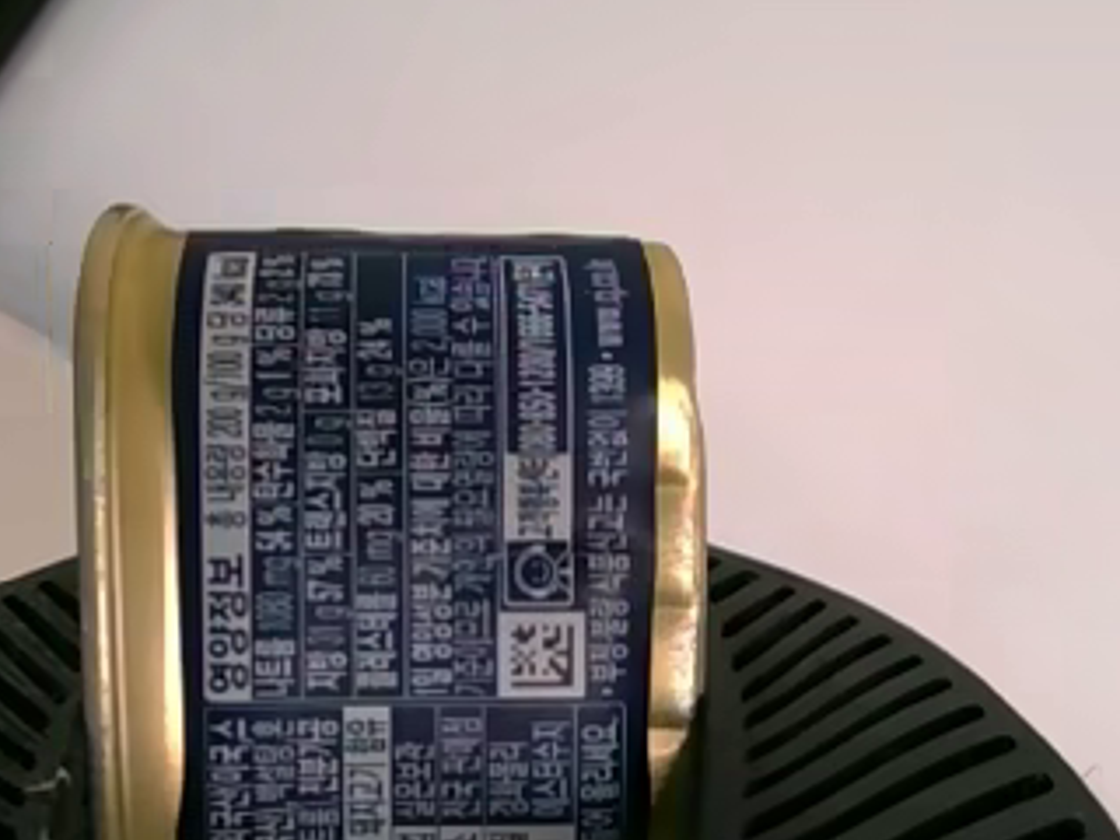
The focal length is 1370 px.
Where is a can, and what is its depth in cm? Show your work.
Location: (414, 512)
Opposite edges: (92, 756), (683, 743)
Size in pixels = √((683 − 92)² + (756 − 743)²) = 591 px
True size ≈ 4.5 cm
Distance from the camera = focal length × true size ÷ size in pixels = 1370 × 4.5 ÷ 591 = 10.4 cm
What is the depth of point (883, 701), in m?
0.11
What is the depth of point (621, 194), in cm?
50.4
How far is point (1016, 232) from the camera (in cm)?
51.3
